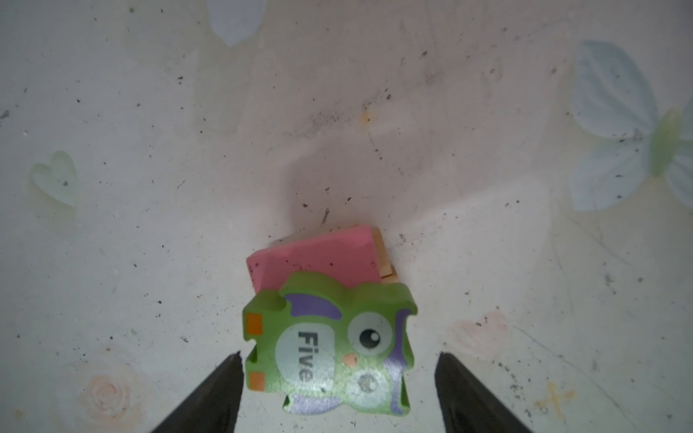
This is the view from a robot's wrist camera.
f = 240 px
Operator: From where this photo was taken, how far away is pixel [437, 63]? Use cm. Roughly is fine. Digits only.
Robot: 13
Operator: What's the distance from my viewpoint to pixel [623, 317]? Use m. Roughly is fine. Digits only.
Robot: 0.15
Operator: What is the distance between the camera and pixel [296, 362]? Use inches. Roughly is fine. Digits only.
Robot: 4
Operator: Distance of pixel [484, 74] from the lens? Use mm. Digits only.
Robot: 131
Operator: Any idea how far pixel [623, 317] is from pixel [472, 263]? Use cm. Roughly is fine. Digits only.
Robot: 10
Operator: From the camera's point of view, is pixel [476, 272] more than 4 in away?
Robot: yep
